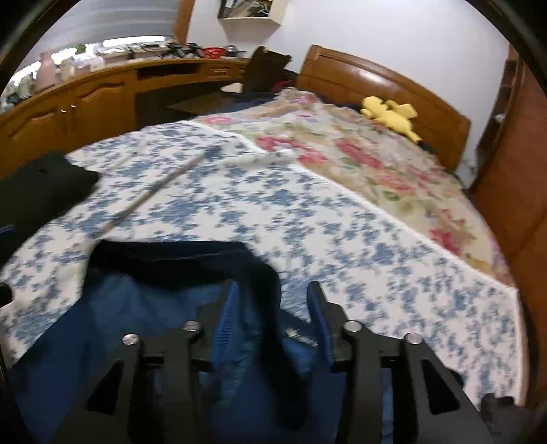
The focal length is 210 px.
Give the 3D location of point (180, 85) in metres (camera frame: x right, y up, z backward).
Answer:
(-0.542, 0.892, -0.960)

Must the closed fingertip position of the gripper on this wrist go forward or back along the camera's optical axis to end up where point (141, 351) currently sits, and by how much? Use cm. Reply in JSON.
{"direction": "back", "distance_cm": 6.8}

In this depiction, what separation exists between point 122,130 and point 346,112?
4.512 ft

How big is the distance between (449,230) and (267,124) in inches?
32.60

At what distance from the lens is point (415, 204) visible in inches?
25.28

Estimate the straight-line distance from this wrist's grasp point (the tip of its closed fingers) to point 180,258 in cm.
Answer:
14.0

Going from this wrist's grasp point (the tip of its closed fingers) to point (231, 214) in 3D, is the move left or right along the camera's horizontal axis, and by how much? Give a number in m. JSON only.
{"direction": "left", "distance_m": 0.073}

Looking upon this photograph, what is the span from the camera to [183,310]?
221mm

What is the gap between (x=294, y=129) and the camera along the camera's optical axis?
848mm

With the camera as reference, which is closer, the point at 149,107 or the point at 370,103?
the point at 149,107

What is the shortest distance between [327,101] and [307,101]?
8.90 inches

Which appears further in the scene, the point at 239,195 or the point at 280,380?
the point at 239,195

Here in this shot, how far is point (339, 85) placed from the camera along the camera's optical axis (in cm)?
126.6

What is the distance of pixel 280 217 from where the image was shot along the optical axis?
1.325ft

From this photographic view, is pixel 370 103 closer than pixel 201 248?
No

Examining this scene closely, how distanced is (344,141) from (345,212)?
633 mm

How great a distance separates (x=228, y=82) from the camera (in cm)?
125.7

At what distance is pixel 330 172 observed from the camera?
1.997 feet

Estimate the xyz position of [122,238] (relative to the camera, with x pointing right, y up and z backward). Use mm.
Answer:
(-233, -4, -278)

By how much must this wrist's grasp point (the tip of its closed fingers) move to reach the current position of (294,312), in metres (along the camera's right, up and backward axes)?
(0.029, -0.064, -0.139)

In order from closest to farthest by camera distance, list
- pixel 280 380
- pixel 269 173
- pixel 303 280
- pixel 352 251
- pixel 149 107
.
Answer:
1. pixel 280 380
2. pixel 303 280
3. pixel 352 251
4. pixel 269 173
5. pixel 149 107

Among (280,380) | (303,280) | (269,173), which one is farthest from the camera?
(269,173)

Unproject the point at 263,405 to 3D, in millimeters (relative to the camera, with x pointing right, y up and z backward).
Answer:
(-8, -175, -170)

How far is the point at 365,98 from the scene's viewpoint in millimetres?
1220

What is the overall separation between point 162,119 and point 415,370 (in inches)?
54.78

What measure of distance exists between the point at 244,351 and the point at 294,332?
2.48 inches

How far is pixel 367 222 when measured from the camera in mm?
466
